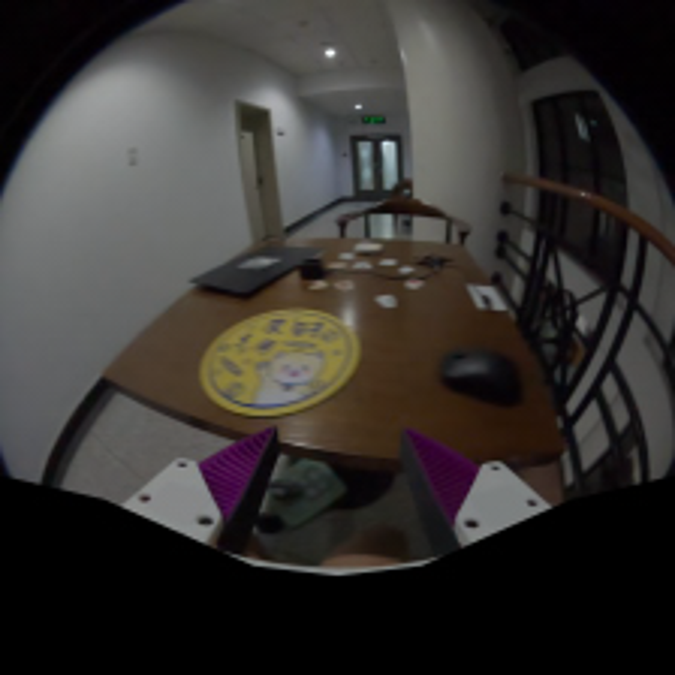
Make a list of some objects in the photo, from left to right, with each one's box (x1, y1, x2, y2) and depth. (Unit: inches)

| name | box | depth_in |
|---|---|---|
| small white object | [124, 458, 223, 545] | 2.7 |
| black laptop | [190, 247, 322, 298] | 23.5 |
| round yellow mat | [199, 310, 359, 416] | 13.5 |
| small white object | [238, 256, 280, 271] | 25.4 |
| small black box | [298, 256, 325, 280] | 21.9 |
| black cable | [331, 256, 461, 280] | 23.4 |
| wooden chair | [338, 196, 470, 244] | 52.3 |
| black computer mouse | [440, 350, 521, 407] | 10.1 |
| small white object | [455, 461, 551, 545] | 2.7 |
| small white object | [467, 283, 509, 310] | 19.0 |

